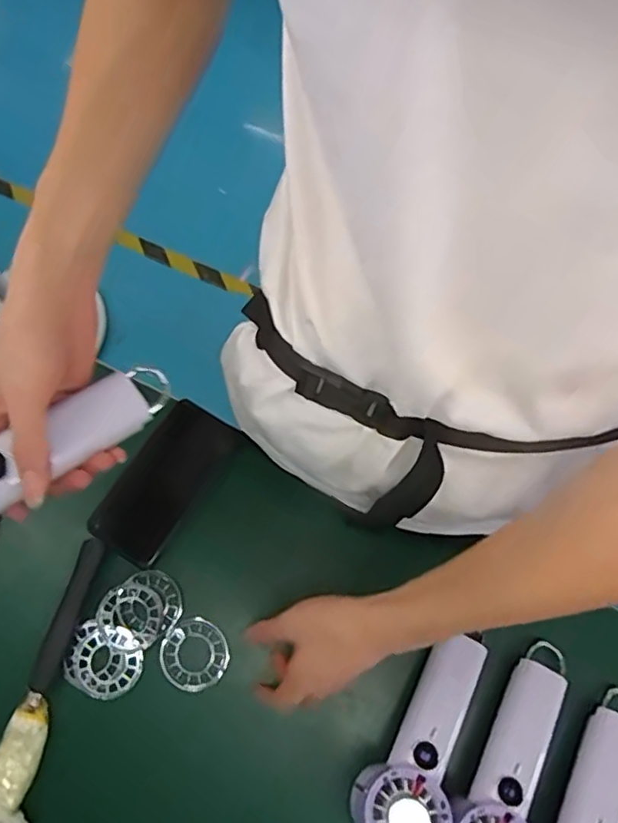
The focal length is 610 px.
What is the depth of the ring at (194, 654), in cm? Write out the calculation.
Endpoints: (195, 616), (195, 693)
Physical size ≈ 6.9 cm
Size in pixels = 693 - 616 = 77 px
Depth = focal length * physical size / size in pixels = 610 * 6.9 / 77 = 54.7 cm
